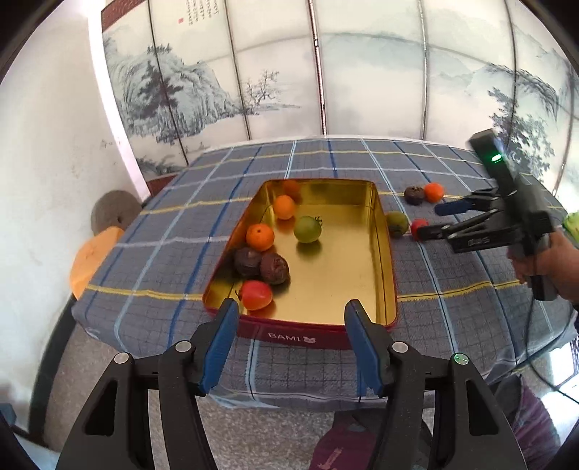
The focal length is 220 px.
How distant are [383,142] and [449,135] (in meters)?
0.575

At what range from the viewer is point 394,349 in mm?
70

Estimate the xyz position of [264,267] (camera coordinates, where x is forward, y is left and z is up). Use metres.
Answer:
(0.242, 0.028, -0.025)

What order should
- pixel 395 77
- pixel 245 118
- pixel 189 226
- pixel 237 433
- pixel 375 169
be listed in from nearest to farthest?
pixel 189 226
pixel 375 169
pixel 237 433
pixel 395 77
pixel 245 118

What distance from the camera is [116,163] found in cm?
125.0

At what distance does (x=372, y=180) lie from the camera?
16.30 inches

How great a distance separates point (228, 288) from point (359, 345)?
189mm

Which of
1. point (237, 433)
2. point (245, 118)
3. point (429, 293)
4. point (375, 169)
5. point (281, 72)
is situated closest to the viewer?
point (429, 293)

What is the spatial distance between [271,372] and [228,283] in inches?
4.36

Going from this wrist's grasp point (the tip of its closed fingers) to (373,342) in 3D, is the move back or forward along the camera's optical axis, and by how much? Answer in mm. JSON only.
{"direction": "back", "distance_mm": 55}

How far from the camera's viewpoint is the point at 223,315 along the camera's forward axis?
3.69 inches

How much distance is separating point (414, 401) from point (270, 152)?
62.5cm

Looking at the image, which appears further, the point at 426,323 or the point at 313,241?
the point at 313,241

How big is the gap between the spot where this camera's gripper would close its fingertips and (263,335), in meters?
0.085

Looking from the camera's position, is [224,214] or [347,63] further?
[347,63]

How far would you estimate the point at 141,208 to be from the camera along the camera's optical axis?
1462 millimetres

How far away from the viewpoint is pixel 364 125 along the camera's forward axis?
2.921 ft

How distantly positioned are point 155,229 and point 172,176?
4.362 feet

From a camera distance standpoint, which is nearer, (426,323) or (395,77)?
(426,323)

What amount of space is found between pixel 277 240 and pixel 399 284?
0.172 metres

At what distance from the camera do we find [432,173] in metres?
0.422

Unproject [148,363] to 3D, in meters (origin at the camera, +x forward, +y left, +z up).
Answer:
(0.064, 0.055, -0.046)

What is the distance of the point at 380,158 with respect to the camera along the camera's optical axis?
1.611ft

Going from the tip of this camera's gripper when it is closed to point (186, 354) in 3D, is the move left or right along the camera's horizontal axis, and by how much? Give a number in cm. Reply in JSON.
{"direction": "left", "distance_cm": 3.7}

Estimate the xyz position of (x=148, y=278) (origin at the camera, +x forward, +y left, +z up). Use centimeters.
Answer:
(28.7, 21.5, -5.1)

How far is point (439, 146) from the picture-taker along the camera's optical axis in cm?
56.1

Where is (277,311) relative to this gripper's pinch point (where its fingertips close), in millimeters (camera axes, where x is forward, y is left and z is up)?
(101, 13, -36)
